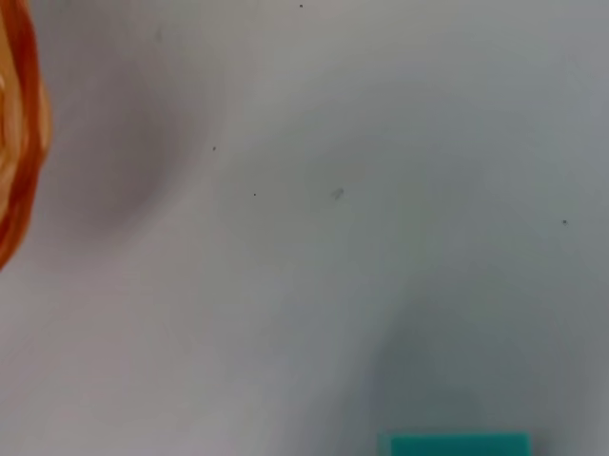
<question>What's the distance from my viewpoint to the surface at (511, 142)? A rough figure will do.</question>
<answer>Approximately 24 cm.</answer>
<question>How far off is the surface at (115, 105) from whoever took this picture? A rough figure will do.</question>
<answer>26 cm from the camera.</answer>
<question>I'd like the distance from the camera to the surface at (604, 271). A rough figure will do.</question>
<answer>About 23 cm from the camera.</answer>
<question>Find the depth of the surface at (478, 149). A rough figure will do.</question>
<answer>About 24 cm.</answer>
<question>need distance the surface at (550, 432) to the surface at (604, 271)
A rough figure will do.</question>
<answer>Best guess: 7 cm.</answer>
